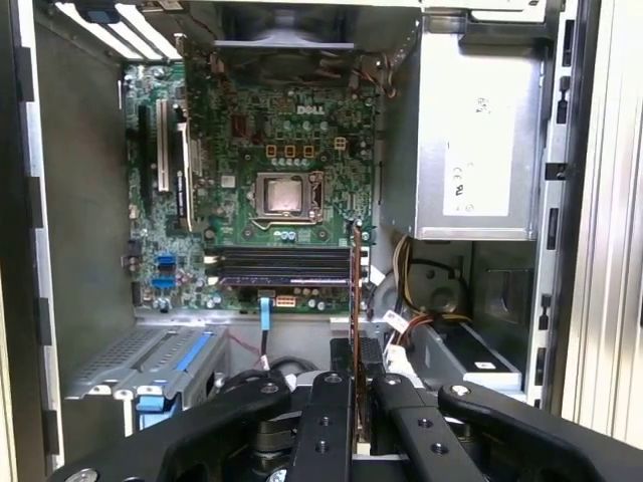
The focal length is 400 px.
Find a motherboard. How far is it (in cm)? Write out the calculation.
Location: (251, 178)
Opposite edges: (127, 180), (373, 183)
Apparent span = √((373 − 127)² + (183 − 180)²) = 246 px
Real span ≈ 24.4 cm
Depth = focal length × real span / apparent span = 400 × 24.4 / 246 = 39.7 cm
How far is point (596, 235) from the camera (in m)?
0.247
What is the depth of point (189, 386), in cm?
29.8
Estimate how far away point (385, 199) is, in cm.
37.8
